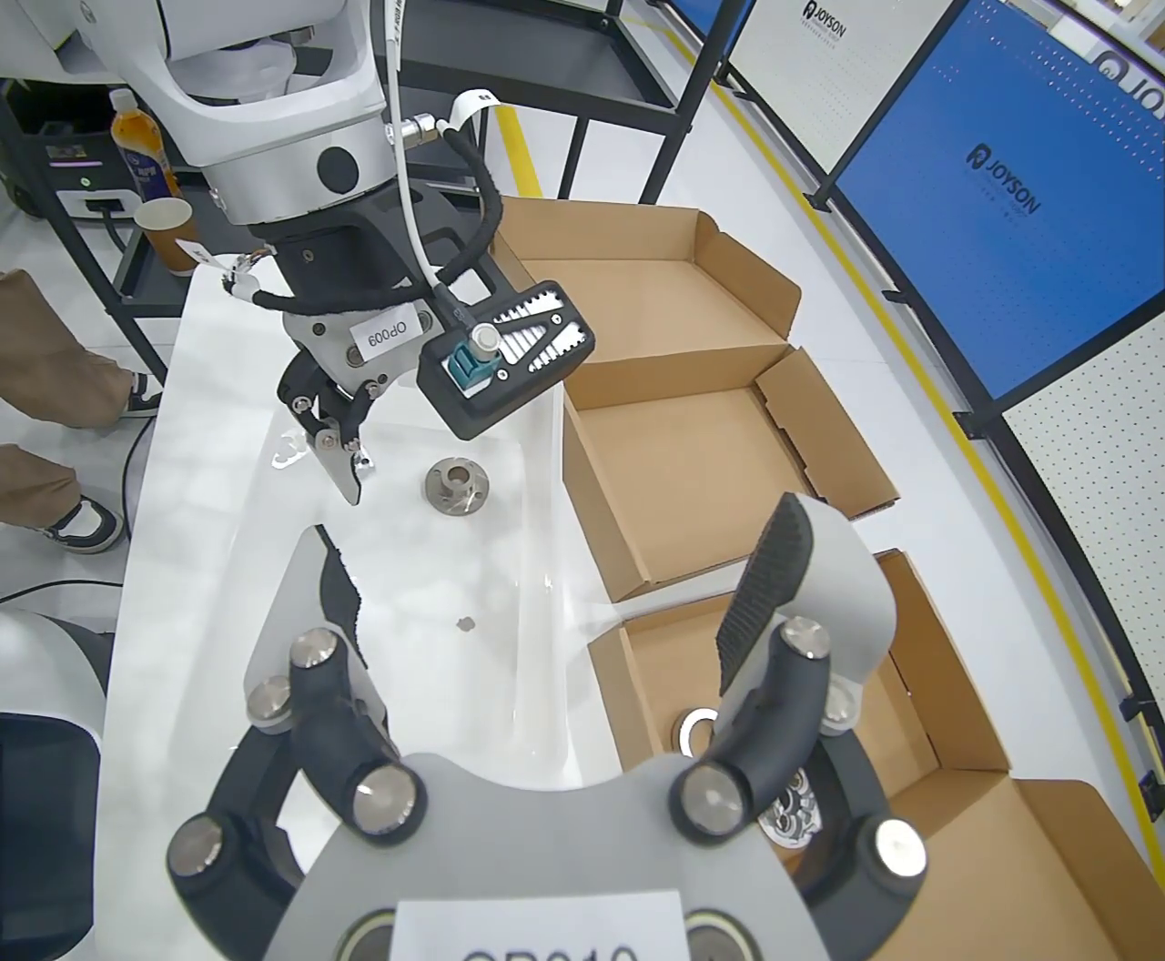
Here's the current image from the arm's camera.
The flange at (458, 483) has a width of 5.4 cm.
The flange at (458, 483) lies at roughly 37.8 cm from the camera.
